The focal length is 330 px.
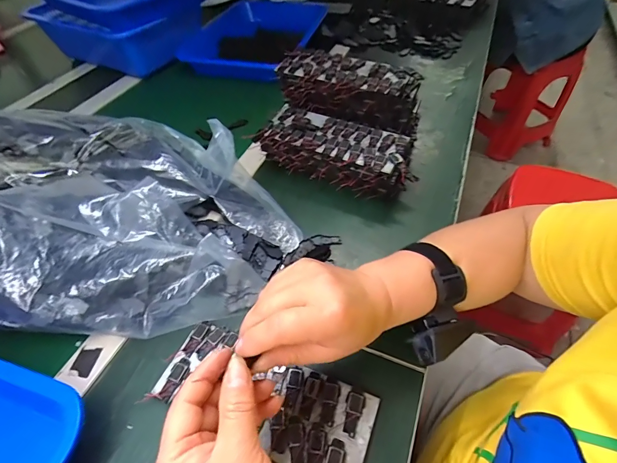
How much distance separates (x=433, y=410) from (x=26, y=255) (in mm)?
520

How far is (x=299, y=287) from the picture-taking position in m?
0.234

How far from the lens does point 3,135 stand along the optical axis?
0.401 m

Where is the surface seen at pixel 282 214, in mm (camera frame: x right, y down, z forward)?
(-33, -21, 426)

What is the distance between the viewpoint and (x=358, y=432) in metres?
0.283

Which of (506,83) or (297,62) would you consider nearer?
(297,62)

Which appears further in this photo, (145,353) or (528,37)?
(528,37)

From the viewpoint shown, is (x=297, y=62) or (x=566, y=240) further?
(x=297, y=62)

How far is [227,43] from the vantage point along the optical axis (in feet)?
2.557

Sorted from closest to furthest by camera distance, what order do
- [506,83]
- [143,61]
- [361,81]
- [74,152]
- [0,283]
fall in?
[0,283] < [74,152] < [361,81] < [143,61] < [506,83]

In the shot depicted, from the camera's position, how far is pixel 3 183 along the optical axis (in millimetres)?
341

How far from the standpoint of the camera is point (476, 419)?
38.4cm

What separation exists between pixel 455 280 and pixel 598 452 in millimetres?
136

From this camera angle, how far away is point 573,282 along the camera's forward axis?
0.276 metres

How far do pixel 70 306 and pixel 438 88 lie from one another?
0.665m

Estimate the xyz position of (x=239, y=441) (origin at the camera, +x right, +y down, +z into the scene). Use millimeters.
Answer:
(-39, 119, 188)

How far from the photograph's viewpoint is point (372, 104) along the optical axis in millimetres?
478

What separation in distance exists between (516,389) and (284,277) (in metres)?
0.362

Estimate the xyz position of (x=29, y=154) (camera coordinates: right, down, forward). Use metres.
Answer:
(-0.332, -0.092, 0.394)

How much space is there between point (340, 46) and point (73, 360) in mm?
815

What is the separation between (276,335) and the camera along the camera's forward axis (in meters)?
0.211

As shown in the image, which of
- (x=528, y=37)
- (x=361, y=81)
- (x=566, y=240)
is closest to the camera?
(x=566, y=240)

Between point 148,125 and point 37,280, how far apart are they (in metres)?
0.240
